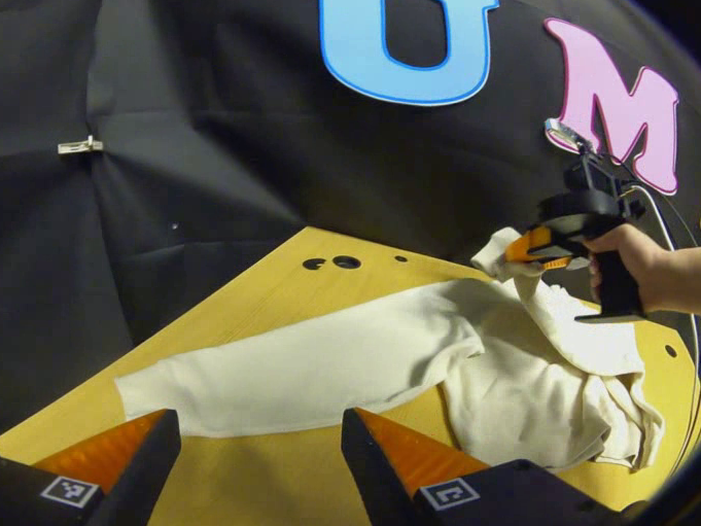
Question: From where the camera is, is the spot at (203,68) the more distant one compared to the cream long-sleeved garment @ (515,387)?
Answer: yes

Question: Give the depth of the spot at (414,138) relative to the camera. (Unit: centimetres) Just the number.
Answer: 57.2

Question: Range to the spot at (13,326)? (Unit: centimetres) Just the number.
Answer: 37.6

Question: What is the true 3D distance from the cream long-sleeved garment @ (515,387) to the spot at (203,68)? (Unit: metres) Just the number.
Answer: 0.861

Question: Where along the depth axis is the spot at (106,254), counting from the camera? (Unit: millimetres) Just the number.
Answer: 572

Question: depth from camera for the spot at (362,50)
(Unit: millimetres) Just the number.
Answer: 478

